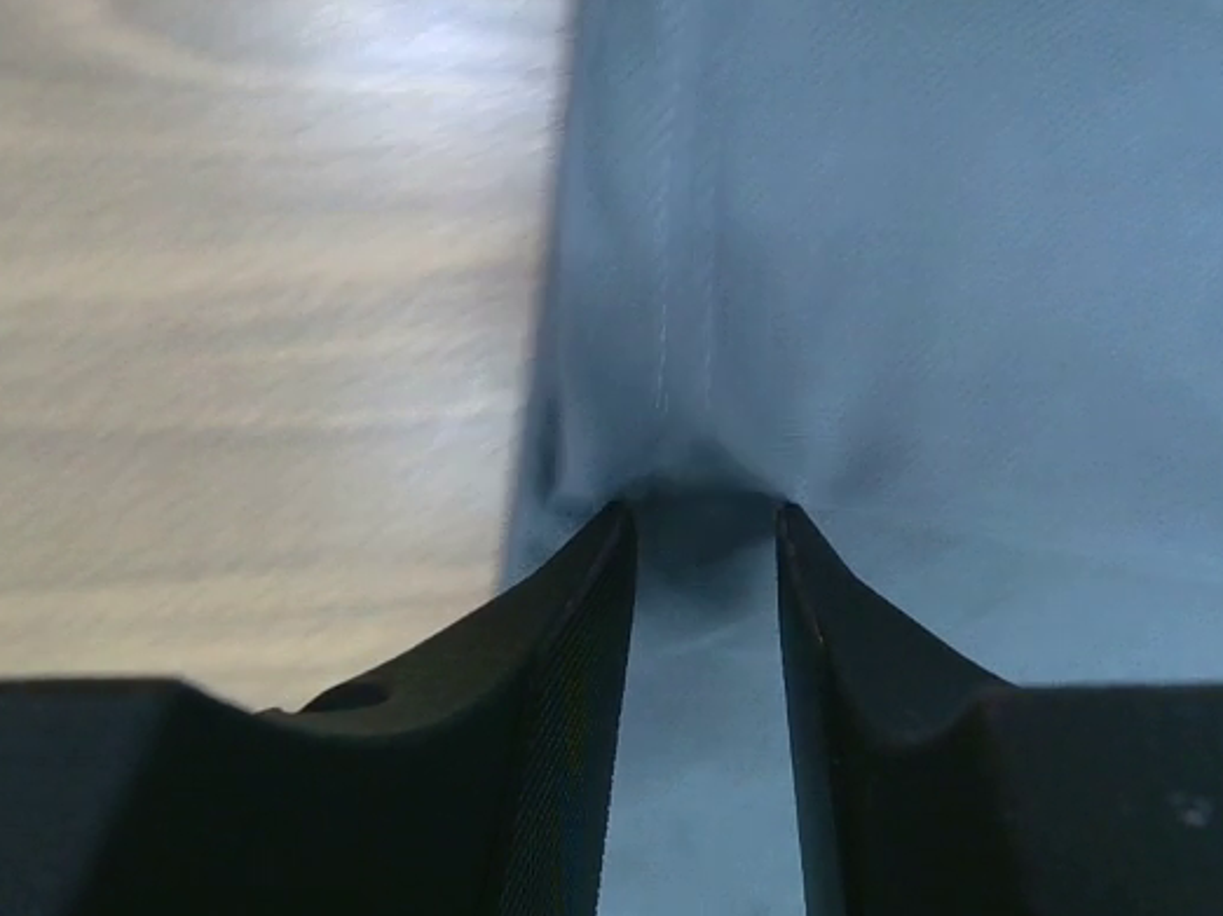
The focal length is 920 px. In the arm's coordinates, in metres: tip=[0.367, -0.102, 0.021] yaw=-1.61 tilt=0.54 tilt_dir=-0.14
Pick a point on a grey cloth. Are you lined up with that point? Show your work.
Grey cloth: pixel (1022, 216)
Spot straight below the gripper: (699, 513)
Error right in the image ≈ 0.050 m
Error up in the image ≈ 0.048 m
Image right, in the arm's axes = (cos(yaw), sin(yaw)) = (cos(-1.61), sin(-1.61)) = (-0.039, -0.999)
Image up, in the arm's axes = (-sin(yaw), cos(yaw)) = (0.999, -0.039)
Move = error right × image right + error up × image up = 0.050 × (-0.039, -0.999) + 0.048 × (0.999, -0.039) = (0.046, -0.052) m
Target = tip + move = (0.367, -0.102) + (0.046, -0.052) = (0.413, -0.154) m
Length of the move = √(0.046² + (-0.052)²) = 0.069 m
Lined up (within 0.02 m)? 0.069 ≥ 0.02, so no
